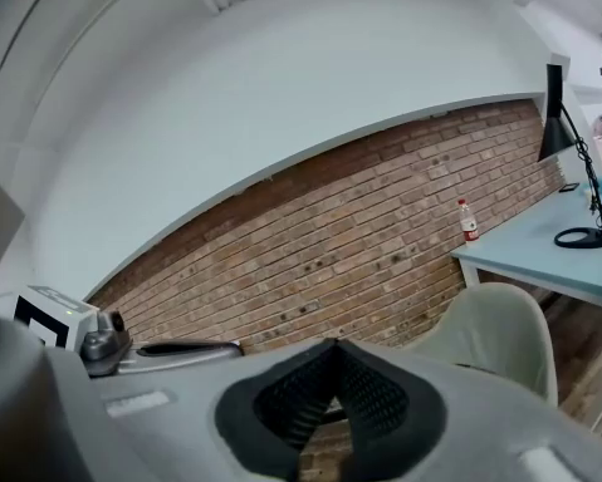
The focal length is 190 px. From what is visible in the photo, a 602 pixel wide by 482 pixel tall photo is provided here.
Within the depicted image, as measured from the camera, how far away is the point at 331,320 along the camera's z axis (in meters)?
0.868

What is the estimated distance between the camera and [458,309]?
41.2 centimetres

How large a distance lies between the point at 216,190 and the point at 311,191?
0.417 meters

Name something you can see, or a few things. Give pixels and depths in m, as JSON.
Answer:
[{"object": "chair", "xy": [492, 325], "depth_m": 0.311}]

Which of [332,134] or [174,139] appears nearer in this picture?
[332,134]

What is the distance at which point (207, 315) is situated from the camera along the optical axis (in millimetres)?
985

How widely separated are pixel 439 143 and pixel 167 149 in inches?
53.75

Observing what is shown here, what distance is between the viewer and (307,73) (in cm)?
70.7

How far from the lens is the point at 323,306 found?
0.871 metres

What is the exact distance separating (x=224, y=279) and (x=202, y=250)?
19.0cm

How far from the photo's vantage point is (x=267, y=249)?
2.973 ft

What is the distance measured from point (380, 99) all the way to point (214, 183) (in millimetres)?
802

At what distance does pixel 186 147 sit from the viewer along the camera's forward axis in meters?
0.822

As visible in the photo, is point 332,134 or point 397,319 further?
point 397,319

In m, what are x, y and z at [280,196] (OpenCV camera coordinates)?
(-0.096, -0.208, 0.884)

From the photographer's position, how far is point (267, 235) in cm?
90.3

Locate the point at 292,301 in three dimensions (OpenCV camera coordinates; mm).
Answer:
(-47, 293, 897)
